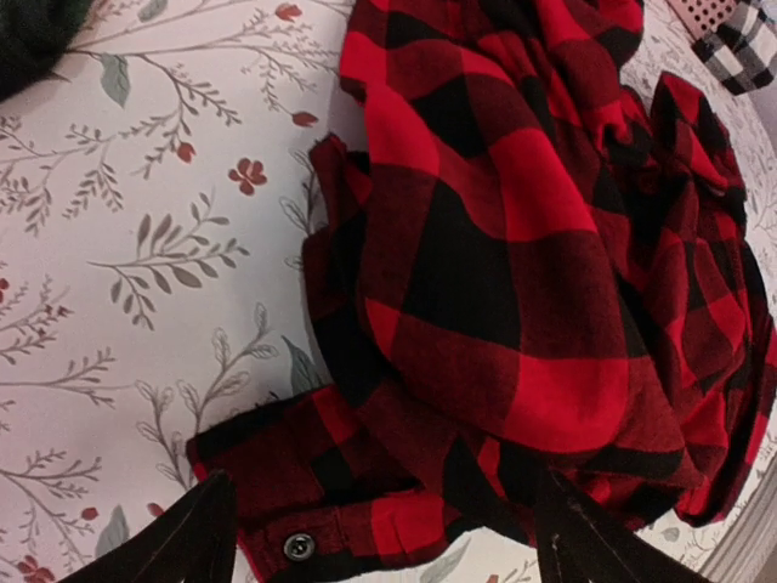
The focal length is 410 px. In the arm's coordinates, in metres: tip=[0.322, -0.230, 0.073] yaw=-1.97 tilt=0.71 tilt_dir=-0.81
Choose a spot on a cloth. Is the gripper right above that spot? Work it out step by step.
Cloth: pixel (532, 278)
Where the gripper would land: (336, 451)
Error right in the picture ≈ 0.050 m
Error up in the picture ≈ 0.059 m
Picture right, in the arm's axes = (cos(yaw), sin(yaw)) = (cos(-1.97), sin(-1.97)) = (-0.389, -0.921)
Picture up, in the arm's axes = (-sin(yaw), cos(yaw)) = (0.921, -0.389)
Move = error right × picture right + error up × picture up = 0.050 × (-0.389, -0.921) + 0.059 × (0.921, -0.389) = (0.035, -0.069) m
Goal = tip + move = (0.322, -0.230) + (0.035, -0.069) = (0.357, -0.299) m
Distance to move = √(0.035² + (-0.069)²) = 0.077 m
Lined up (within 0.02 m)? 0.077 ≥ 0.02, so no
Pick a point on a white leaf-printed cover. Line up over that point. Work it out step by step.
White leaf-printed cover: pixel (160, 197)
Where the gripper would land: (336, 451)
Error right in the picture ≈ -0.077 m
Error up in the picture ≈ 0.099 m
Picture right, in the arm's axes = (cos(yaw), sin(yaw)) = (cos(-1.97), sin(-1.97)) = (-0.389, -0.921)
Picture up, in the arm's axes = (-sin(yaw), cos(yaw)) = (0.921, -0.389)
Move = error right × picture right + error up × picture up = -0.077 × (-0.389, -0.921) + 0.099 × (0.921, -0.389) = (0.121, 0.032) m
Goal = tip + move = (0.322, -0.230) + (0.121, 0.032) = (0.443, -0.198) m
Distance to move = √(0.121² + 0.032²) = 0.125 m
Already lined up (within 0.02 m)? 0.125 ≥ 0.02, so no
